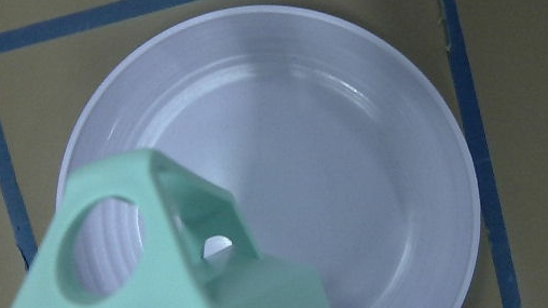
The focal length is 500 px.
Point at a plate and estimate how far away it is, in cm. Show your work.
Position in the image: (290, 106)
Edges: (116, 68), (476, 251)
Size in the image = √((476 - 116)² + (251 - 68)²) = 404 px
Actual size ≈ 18.7 cm
Distance from the camera = focal length × actual size / size in the image = 500 × 18.7 / 404 = 23.1 cm
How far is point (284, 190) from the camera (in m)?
0.255
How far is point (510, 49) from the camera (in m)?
0.250
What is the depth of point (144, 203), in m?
0.118
